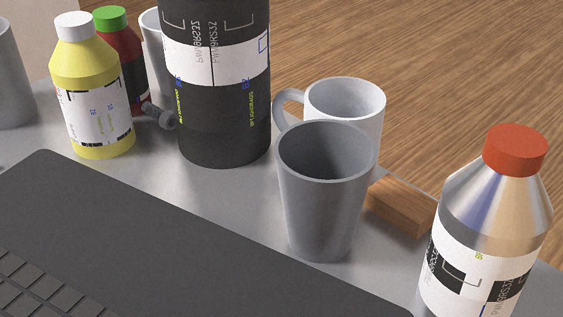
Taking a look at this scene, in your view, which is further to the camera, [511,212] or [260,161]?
[260,161]

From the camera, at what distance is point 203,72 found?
41.9cm

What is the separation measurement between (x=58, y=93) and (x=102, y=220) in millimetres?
121

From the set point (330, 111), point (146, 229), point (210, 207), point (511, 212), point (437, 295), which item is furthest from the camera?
point (330, 111)

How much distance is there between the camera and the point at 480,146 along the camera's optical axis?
176.1cm

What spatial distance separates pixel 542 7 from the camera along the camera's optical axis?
261.4 cm

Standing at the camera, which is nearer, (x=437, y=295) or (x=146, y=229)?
(x=437, y=295)

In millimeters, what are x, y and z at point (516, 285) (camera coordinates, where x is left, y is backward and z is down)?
(-136, -312, 73)

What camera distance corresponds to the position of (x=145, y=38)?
532 millimetres

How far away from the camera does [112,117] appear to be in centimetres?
47.1

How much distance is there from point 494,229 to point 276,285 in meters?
0.150

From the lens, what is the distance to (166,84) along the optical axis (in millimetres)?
562

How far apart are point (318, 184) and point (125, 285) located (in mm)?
150

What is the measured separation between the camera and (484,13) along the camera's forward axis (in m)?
2.562

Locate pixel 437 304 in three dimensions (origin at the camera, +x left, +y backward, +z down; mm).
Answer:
(-98, -338, 91)

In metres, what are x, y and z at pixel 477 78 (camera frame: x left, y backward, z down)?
(-0.760, -2.093, -0.308)

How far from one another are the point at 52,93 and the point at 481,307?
1.552ft

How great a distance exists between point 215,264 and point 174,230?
0.154 feet

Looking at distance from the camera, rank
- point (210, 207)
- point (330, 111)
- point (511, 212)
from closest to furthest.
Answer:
point (511, 212) < point (210, 207) < point (330, 111)

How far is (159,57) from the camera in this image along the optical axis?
0.538 meters

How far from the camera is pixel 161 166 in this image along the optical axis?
48.3cm

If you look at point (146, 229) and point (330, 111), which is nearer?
point (146, 229)

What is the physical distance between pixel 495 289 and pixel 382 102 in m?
0.171
